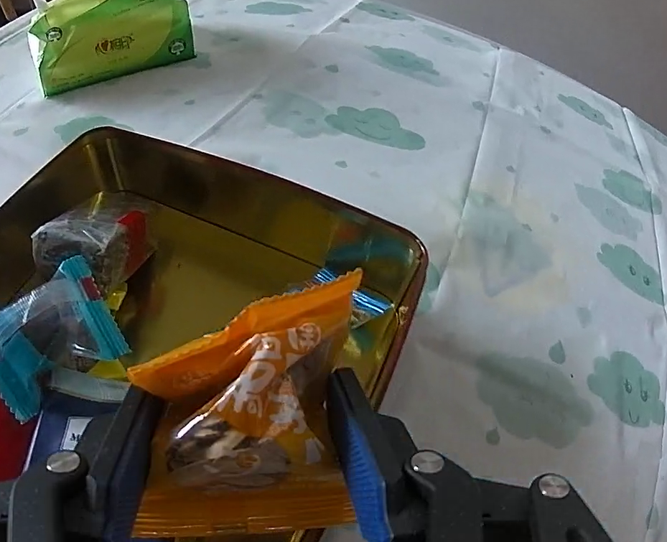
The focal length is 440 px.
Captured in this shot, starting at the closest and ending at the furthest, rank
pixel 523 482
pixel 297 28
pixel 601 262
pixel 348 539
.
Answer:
pixel 348 539 → pixel 523 482 → pixel 601 262 → pixel 297 28

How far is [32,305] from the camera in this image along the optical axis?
12.1 centimetres

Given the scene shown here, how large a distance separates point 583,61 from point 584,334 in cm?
100.3

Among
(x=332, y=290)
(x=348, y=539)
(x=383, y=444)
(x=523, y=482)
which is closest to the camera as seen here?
(x=383, y=444)

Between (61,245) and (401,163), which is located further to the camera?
(401,163)

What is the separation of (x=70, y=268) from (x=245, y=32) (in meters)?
0.317

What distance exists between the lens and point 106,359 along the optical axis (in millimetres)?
137

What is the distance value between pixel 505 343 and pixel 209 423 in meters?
0.164

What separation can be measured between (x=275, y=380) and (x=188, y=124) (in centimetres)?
23.1

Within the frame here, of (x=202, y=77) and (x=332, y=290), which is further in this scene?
(x=202, y=77)

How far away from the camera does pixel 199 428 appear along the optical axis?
91 millimetres

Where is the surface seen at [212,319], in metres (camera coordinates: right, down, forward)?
(-0.054, 0.022, 0.194)

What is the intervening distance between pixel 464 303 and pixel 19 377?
0.654ft

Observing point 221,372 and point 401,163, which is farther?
point 401,163

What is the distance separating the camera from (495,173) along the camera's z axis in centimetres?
28.6

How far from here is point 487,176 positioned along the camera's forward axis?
0.927ft

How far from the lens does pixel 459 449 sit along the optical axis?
0.575 ft

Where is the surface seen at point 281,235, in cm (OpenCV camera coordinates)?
(-2.4, -1.7, 20.7)

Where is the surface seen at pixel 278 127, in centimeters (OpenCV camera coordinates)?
(-3.5, -9.6, 28.2)

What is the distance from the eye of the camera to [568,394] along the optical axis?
197 millimetres

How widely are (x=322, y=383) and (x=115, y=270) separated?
4.00 inches

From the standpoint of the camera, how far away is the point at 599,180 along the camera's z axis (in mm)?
308

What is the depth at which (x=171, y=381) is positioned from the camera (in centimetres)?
9.6
